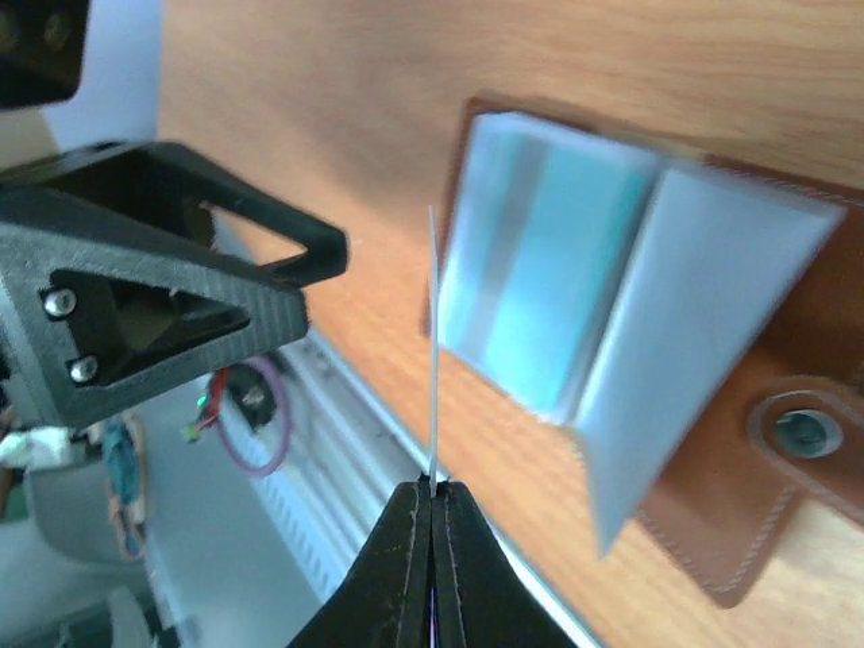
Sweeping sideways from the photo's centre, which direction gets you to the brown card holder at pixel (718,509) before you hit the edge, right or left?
right

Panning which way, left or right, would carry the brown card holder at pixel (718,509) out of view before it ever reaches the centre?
left

